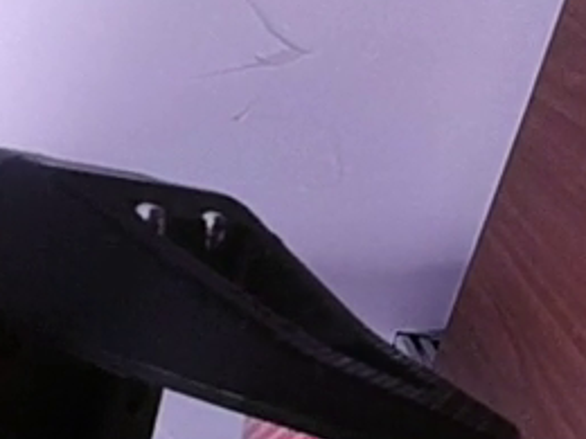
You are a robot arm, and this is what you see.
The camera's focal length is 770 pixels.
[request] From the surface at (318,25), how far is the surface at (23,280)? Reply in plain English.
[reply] Close to 43.4cm.
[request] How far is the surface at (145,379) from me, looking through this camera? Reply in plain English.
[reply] Roughly 9.8cm.
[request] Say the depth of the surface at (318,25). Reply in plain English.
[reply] Close to 50.7cm.
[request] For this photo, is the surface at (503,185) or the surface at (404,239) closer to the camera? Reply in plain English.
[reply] The surface at (503,185) is closer.
